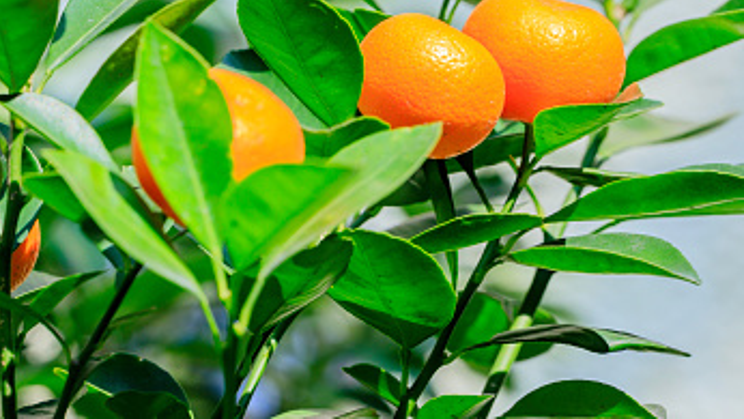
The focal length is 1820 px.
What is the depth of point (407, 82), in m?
0.478
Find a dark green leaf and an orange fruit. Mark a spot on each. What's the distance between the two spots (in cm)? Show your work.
Dark green leaf: at (609, 256), depth: about 48.6 cm
Orange fruit: at (248, 134), depth: about 43.0 cm
Difference across the image: about 10.4 cm
Depth difference = 48.6 - 43.0 = 5.6 cm
Total distance = sqrt(difference across the image^2 + depth difference^2) = sqrt(10.4^2 + 5.6^2) = 11.8 cm
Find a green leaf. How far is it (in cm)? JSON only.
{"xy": [183, 132], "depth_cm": 40.8}
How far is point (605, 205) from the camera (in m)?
0.495
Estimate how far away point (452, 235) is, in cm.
46.8
